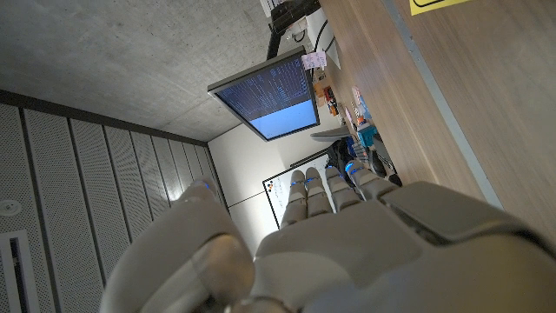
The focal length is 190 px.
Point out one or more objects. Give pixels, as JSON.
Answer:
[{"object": "sticker", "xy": [438, 3]}]

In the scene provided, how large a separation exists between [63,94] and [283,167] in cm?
185.2

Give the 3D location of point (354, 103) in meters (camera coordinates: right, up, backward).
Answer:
(0.328, 0.246, -0.831)

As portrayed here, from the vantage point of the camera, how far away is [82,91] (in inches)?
48.43

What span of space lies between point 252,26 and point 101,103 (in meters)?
1.19

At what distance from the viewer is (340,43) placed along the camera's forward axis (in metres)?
0.51

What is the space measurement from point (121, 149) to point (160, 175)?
13.96 inches

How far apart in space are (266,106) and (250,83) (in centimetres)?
18.2

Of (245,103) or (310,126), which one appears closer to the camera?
(245,103)

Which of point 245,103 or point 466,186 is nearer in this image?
point 466,186

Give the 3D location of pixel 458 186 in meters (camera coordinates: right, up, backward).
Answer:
(0.246, -0.026, -0.264)

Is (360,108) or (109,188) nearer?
(360,108)

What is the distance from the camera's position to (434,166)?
30.2 centimetres

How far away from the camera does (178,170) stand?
199.0 centimetres

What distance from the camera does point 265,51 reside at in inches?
60.43

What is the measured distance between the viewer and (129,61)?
45.94 inches

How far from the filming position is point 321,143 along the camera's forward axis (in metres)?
2.21

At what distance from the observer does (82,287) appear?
3.417 ft
